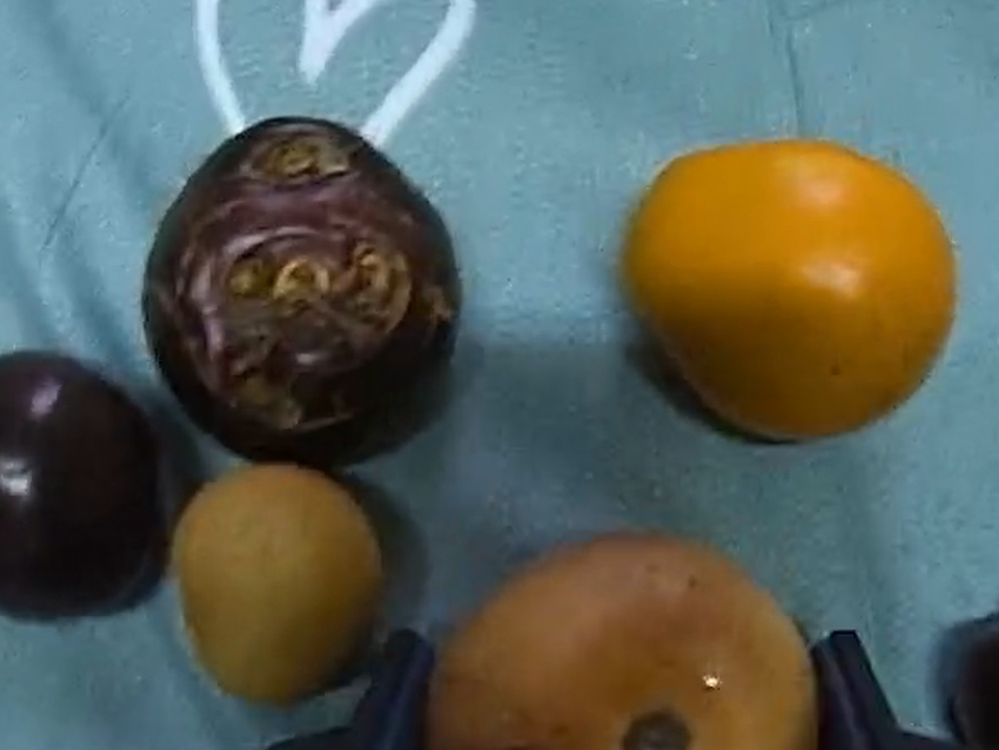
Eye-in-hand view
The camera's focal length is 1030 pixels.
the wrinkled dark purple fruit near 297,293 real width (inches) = 1.6
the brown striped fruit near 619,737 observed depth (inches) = 3.9
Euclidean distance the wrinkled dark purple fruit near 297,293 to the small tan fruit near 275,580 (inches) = 1.3
